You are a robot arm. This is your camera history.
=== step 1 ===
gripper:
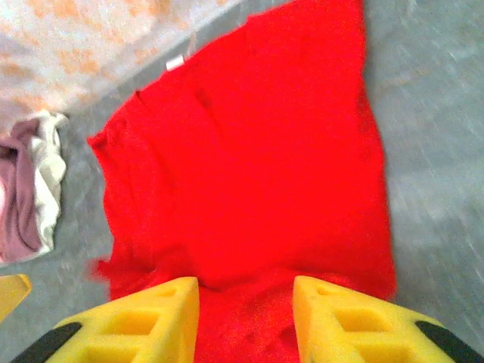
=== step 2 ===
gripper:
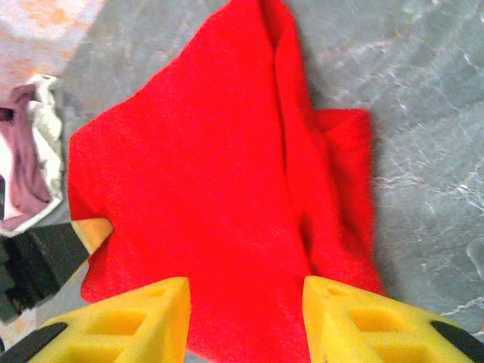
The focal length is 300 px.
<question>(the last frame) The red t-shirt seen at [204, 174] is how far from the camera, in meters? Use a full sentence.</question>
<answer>In camera coordinates, the red t-shirt seen at [204, 174] has a depth of 0.205 m.</answer>
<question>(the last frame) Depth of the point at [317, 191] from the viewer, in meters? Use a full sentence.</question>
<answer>From the look of it, the point at [317, 191] is 0.145 m from the camera.</answer>
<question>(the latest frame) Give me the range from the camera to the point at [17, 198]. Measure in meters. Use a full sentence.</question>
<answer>The camera is separated from the point at [17, 198] by 0.430 m.</answer>
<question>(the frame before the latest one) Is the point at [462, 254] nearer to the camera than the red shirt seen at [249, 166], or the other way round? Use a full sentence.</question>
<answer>In the depth comparison of the red shirt seen at [249, 166] and the point at [462, 254], the closer one is the point at [462, 254].</answer>
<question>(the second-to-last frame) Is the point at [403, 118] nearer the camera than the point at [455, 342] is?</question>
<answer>No</answer>
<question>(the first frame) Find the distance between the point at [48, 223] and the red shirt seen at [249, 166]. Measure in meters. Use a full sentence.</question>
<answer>The red shirt seen at [249, 166] lies at a distance from the point at [48, 223] of about 0.326 m.</answer>
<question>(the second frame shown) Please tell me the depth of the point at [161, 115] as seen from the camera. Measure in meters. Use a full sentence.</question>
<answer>The point at [161, 115] appears at a camera distance of 0.230 m.</answer>
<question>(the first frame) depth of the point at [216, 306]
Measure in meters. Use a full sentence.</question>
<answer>Relative to the camera, the point at [216, 306] sits at a depth of 0.225 m.</answer>
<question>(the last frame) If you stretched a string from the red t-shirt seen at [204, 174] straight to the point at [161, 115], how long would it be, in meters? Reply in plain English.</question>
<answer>Straight-line distance, the red t-shirt seen at [204, 174] to the point at [161, 115]: 0.065 m.</answer>
